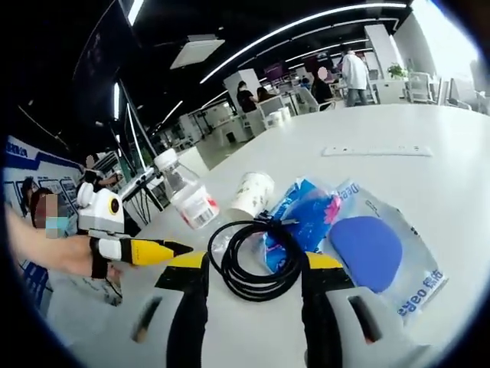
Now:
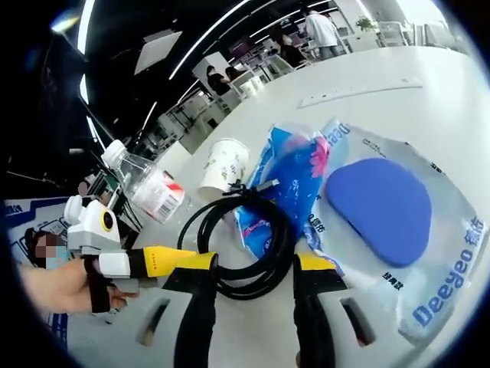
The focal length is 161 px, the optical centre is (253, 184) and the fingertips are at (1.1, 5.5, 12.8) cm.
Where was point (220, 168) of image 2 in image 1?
[251, 196]
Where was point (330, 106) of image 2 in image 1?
[348, 162]
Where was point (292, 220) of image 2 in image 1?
[302, 249]
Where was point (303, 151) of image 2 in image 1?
[321, 201]
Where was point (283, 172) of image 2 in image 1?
[303, 213]
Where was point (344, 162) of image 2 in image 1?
[348, 215]
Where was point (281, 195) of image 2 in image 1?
[298, 230]
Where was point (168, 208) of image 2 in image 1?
[204, 218]
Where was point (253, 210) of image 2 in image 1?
[274, 236]
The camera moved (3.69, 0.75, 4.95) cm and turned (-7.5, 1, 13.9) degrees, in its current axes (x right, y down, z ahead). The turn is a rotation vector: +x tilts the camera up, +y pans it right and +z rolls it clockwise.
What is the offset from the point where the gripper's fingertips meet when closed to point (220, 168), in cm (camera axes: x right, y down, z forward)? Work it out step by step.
Same point in image 1: (251, 196)
Lens distortion: small
Without the rotation = (251, 196) rotated by (7.5, -1, -13.9) degrees = (249, 176)
Disparity in x = 249 - 220 = 29 px
Pixels from centre = 249 - 253 = -4 px
Depth = (focal length * move right - pixels from centre * move ahead) / disparity = (161 * 3.69 - (-4) * 4.95) / 29 = (594.09 - (-19.8)) / 29 = 613.89 / 29 = 21.2 cm
Right of the camera: about -4.5 cm
Down from the camera: about -2.2 cm
Offset = (right, down, depth) - fingertips = (-4.5, -2.2, 21.2) - (1.1, 5.5, 12.8) = (-5.6, -7.7, 8.4) cm
If I closed now, would that point be between the fingertips? no
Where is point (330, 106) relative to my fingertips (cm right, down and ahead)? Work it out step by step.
Same point in image 1: (348, 162)
Lens distortion: too large to triangulate
Depth by eye: about 25.1 cm
Right of the camera: about 14.3 cm
Down from the camera: about -14.5 cm
Offset = (right, down, depth) - fingertips = (14.3, -14.5, 25.1) - (1.1, 5.5, 12.8) = (13.2, -20.0, 12.3) cm
If I closed now, would that point be between the fingertips? no
